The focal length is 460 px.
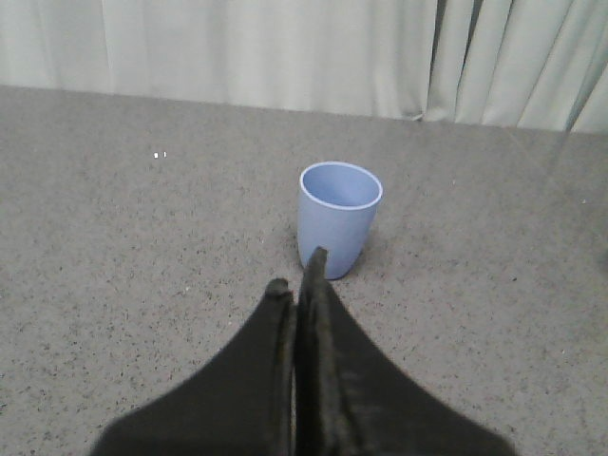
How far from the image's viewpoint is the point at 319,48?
29.18 inches

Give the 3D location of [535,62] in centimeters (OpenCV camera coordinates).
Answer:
(38.1, -23.9, 77.6)

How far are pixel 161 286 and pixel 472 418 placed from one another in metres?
0.298

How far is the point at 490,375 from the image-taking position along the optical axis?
41.3cm

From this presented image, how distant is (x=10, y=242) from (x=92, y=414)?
0.223m

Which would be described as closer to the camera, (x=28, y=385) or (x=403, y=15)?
(x=28, y=385)

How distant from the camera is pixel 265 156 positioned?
26.25 inches

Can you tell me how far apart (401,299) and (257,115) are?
42.0 cm

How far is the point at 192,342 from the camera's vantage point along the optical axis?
1.329 feet

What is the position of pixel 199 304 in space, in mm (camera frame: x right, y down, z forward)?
(-99, 92, 439)

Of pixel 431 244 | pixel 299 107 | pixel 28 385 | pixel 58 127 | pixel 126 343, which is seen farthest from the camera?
pixel 299 107

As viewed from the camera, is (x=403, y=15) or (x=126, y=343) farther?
(x=403, y=15)

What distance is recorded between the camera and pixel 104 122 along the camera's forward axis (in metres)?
0.689

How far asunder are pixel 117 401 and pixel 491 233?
0.451 metres

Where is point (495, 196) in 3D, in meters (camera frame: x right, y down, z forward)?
(0.265, -0.015, 0.651)

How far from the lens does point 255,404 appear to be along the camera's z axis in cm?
6.5

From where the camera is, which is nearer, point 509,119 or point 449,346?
point 449,346

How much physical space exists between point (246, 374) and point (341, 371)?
16 millimetres

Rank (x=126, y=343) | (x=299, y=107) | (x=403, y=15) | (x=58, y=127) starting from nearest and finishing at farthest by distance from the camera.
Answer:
1. (x=126, y=343)
2. (x=58, y=127)
3. (x=403, y=15)
4. (x=299, y=107)

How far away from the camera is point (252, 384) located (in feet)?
0.234

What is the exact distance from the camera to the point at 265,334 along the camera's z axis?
9.1 centimetres

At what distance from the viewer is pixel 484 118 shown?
841mm

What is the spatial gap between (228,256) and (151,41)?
1.336ft
